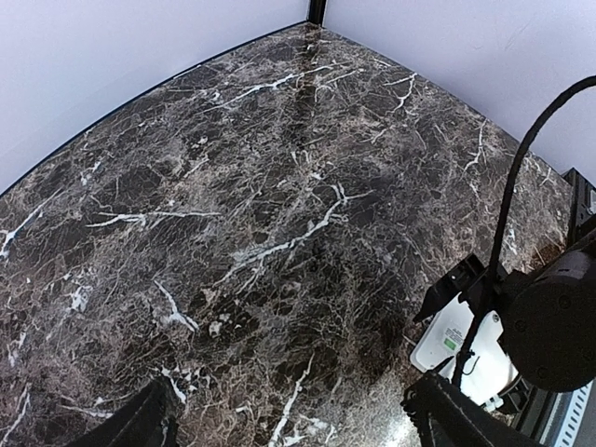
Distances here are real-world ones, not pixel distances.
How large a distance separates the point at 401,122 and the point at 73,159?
1.699 ft

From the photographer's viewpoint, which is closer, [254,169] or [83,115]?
[254,169]

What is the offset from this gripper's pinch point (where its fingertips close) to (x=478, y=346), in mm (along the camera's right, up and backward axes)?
(145, -41, -115)

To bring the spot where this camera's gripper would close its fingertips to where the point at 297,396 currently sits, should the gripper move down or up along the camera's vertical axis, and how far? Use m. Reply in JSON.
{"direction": "down", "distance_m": 0.105}

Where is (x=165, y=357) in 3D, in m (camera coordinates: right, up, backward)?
(-0.120, -0.128, -0.274)

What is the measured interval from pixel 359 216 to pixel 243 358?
0.693 feet

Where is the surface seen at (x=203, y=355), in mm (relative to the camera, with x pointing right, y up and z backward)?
(-83, -124, -280)

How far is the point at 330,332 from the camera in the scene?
303 mm

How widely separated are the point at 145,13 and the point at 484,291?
577mm

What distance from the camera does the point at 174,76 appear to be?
1.724 ft

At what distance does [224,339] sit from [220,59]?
50.0 centimetres

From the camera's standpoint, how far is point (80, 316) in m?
0.282

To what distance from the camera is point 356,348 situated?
296mm

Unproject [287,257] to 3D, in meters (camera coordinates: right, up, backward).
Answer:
(-0.003, -0.035, -0.342)

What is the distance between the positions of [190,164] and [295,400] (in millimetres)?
308

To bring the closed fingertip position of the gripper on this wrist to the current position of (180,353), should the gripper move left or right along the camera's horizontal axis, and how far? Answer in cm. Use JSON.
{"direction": "left", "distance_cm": 10.8}

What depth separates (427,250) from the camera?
362 mm

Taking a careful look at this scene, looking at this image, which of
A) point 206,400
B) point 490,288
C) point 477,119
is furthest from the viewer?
point 477,119

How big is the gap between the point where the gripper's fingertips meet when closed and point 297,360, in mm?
208

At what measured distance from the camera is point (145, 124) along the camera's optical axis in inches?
17.15

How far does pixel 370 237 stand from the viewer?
36.5cm

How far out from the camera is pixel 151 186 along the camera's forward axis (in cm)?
37.6

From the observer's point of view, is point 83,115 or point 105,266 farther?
point 83,115

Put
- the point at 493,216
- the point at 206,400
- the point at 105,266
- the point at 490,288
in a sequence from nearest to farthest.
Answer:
the point at 490,288 → the point at 206,400 → the point at 105,266 → the point at 493,216

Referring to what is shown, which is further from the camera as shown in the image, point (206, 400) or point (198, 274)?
point (198, 274)

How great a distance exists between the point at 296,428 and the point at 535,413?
29.1 cm

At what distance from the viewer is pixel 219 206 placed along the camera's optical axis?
369 mm
